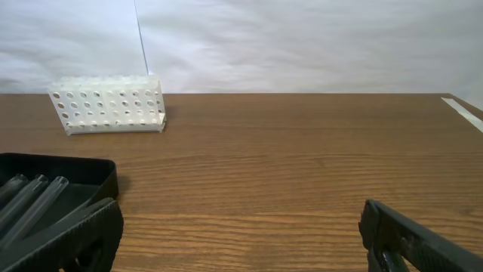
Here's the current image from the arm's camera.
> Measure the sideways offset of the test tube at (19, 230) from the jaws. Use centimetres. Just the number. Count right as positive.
-25.2
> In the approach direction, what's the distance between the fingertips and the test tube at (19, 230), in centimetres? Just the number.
11.6
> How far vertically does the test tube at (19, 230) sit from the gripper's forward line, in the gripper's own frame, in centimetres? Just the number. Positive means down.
14.9
